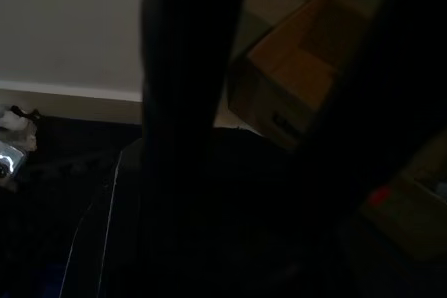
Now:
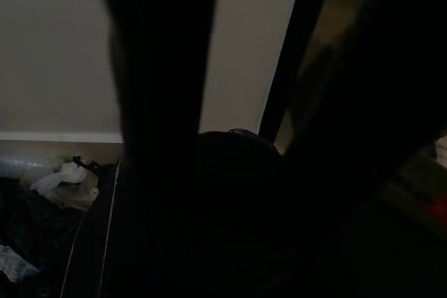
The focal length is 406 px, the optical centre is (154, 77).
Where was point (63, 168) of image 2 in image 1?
[4, 115]
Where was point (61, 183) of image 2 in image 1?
[0, 128]
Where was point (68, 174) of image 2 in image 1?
[8, 121]
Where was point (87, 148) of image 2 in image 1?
[30, 98]
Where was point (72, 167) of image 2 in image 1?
[13, 116]
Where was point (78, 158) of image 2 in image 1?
[17, 108]
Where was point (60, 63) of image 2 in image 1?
out of view
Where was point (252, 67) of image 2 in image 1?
hidden
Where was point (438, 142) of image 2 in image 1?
hidden
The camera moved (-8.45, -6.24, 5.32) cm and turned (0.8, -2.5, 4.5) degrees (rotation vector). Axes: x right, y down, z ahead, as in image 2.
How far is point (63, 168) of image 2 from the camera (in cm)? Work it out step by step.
Same point in image 1: (4, 115)
Lens distortion: small
Corrected for the turn = (4, 115) rotated by (-0.8, 2.5, -4.5) degrees = (27, 131)
Disparity in y = 131 - 168 = -37 px
Pixels from centre = 131 - 77 = 54 px
Depth = (focal length * move down - pixels from centre * move ahead) / disparity = (406 * (-6.24) - 54 * 5.32) / (-37) = (-2533.44 - 287.28) / (-37) = -2820.72 / (-37) = 76.2 cm
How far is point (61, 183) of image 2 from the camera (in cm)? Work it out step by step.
Same point in image 1: (0, 128)
Lens distortion: small
Corrected for the turn = (0, 128) rotated by (-0.8, 2.5, -4.5) degrees = (24, 144)
Disparity in y = 144 - 183 = -39 px
Pixels from centre = 144 - 77 = 67 px
Depth = (focal length * move down - pixels from centre * move ahead) / disparity = (406 * (-6.24) - 67 * 5.32) / (-39) = (-2533.44 - 356.44) / (-39) = -2889.88 / (-39) = 74.1 cm
